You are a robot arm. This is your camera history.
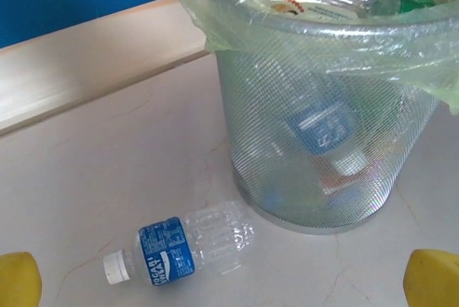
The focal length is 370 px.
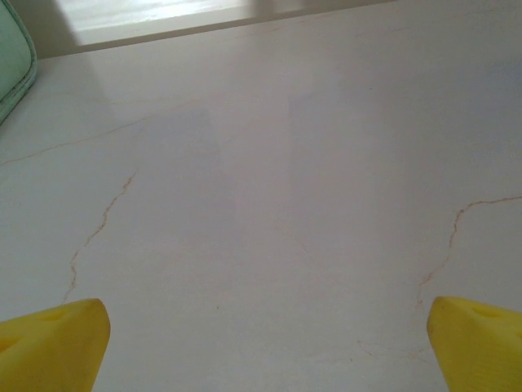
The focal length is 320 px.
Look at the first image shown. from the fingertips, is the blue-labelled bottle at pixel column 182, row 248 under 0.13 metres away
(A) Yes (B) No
B
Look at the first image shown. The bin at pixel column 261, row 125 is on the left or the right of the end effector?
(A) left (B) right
B
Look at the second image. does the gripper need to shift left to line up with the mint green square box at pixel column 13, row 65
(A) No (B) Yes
B
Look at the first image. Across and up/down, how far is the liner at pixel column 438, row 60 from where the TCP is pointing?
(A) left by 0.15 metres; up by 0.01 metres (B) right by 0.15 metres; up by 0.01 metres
B
